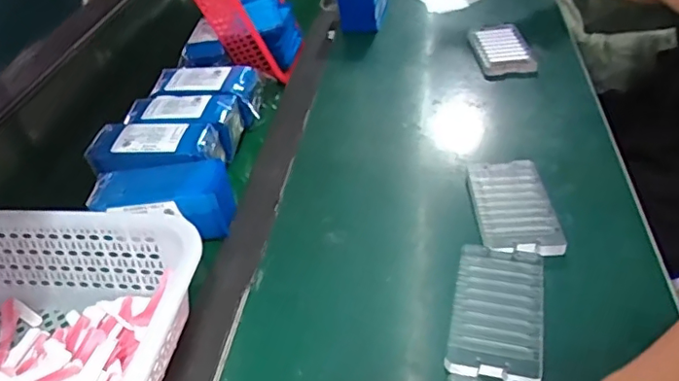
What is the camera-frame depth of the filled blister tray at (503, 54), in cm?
78.3
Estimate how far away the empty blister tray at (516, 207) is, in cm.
53.3
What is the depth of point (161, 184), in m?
0.518
